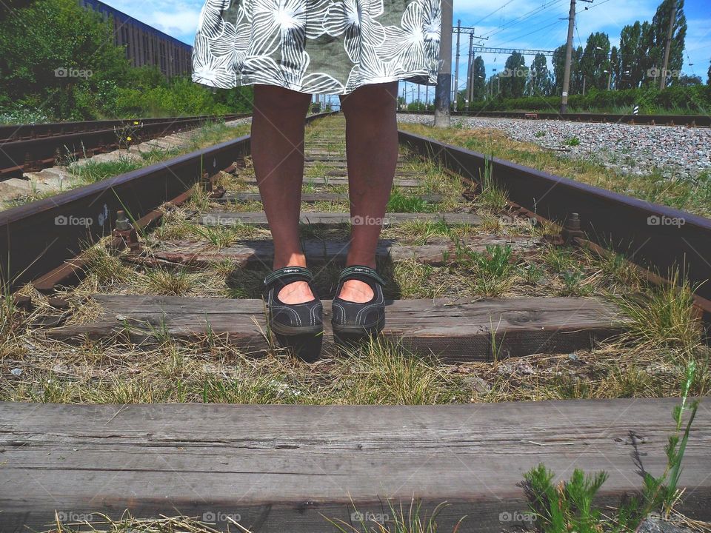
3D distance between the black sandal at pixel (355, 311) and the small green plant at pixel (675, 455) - 0.59 m
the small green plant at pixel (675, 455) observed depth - 1.03 m
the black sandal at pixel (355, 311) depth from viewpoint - 1.40 m
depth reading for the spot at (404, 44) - 1.40 m
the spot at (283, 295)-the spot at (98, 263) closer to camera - the spot at (283, 295)
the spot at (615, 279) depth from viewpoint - 1.72 m
